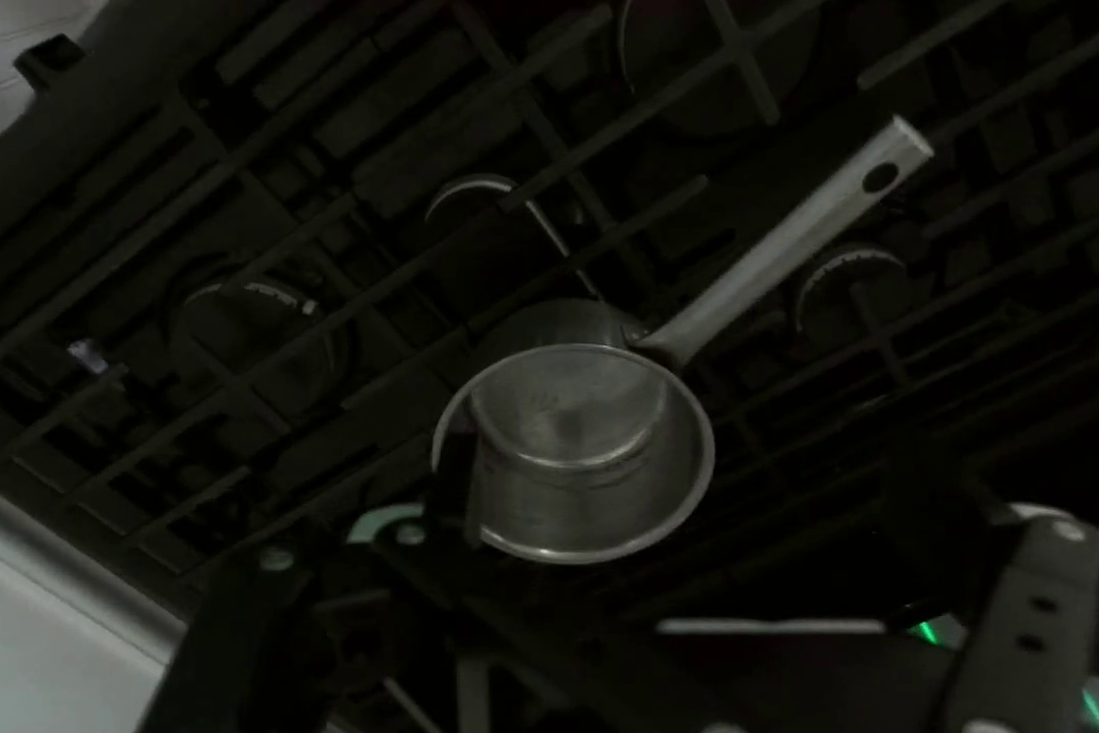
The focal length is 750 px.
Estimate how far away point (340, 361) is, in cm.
48.7
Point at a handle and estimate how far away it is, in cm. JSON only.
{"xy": [793, 238], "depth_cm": 31.7}
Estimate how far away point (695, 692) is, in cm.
7.4
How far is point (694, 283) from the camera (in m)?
0.443
